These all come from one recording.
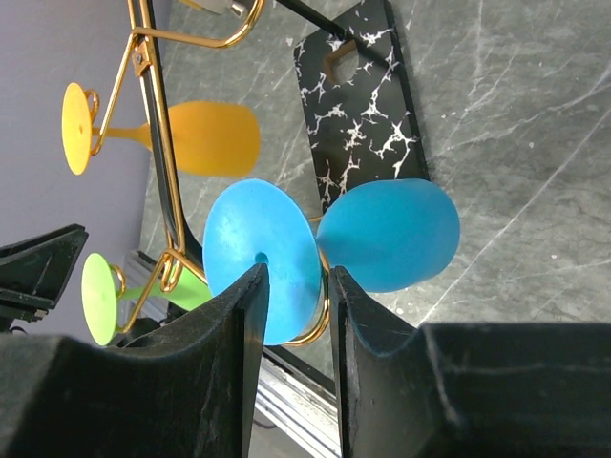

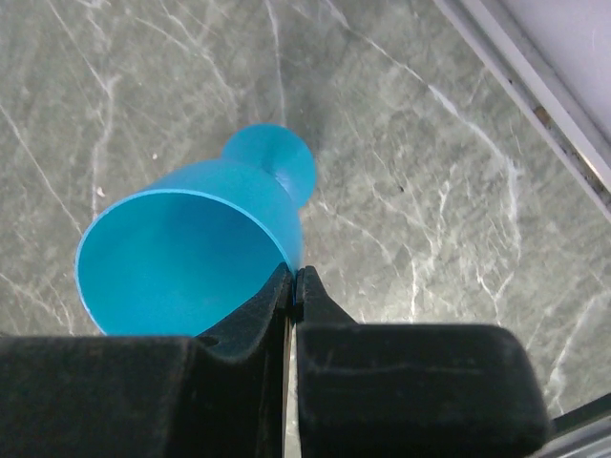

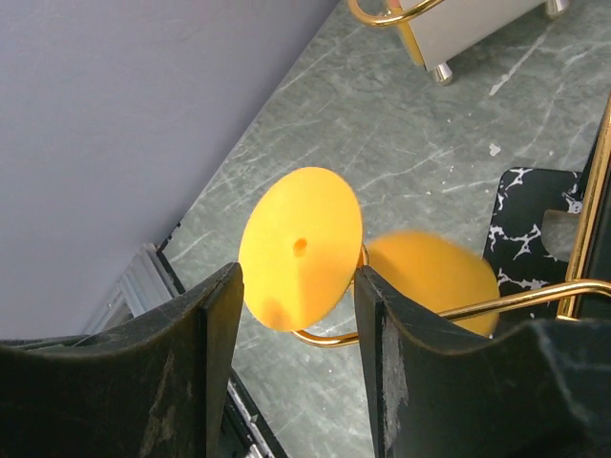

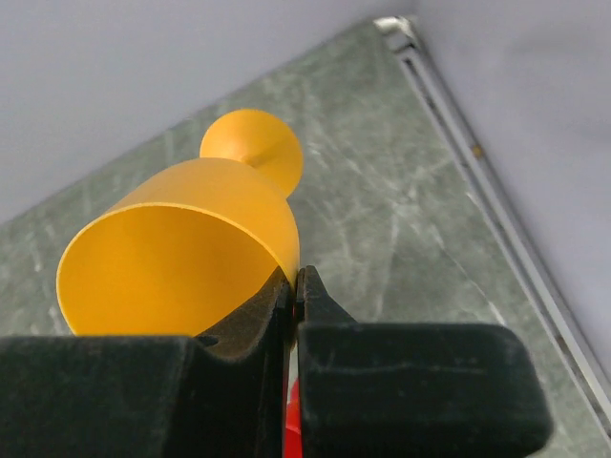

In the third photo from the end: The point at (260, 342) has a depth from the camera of 73 mm.
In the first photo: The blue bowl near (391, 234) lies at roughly 214 mm from the camera.
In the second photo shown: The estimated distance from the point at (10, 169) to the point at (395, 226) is 403 mm.
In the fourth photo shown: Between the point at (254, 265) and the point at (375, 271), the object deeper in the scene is the point at (375, 271).
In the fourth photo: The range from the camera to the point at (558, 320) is 423 mm.
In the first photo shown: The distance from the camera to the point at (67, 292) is 754 mm.
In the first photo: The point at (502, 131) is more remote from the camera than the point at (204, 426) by 305 mm.
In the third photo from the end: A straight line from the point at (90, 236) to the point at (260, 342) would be 99 mm long.
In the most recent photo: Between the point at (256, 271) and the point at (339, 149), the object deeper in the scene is the point at (339, 149).
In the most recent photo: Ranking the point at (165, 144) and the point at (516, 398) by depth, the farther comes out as the point at (165, 144).
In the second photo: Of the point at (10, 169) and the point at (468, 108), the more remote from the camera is the point at (10, 169).
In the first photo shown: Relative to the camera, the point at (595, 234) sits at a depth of 329 mm.
